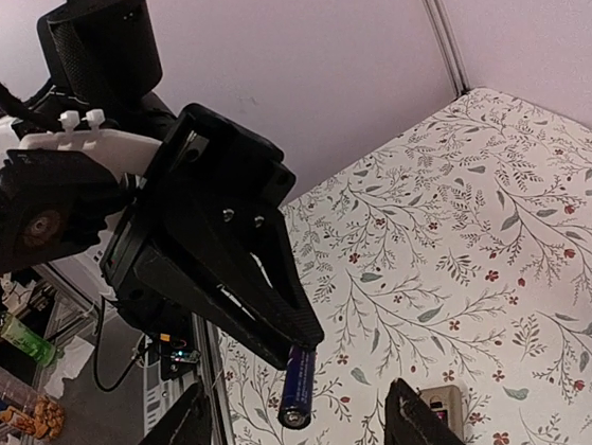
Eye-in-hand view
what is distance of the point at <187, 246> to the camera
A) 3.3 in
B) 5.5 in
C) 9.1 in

B

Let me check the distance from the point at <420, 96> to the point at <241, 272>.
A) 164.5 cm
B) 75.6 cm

B

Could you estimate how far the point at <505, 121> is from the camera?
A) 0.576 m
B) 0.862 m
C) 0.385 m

A

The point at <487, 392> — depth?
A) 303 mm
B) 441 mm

A

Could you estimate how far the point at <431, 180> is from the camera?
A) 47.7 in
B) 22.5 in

B

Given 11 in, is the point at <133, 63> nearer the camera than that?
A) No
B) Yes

B

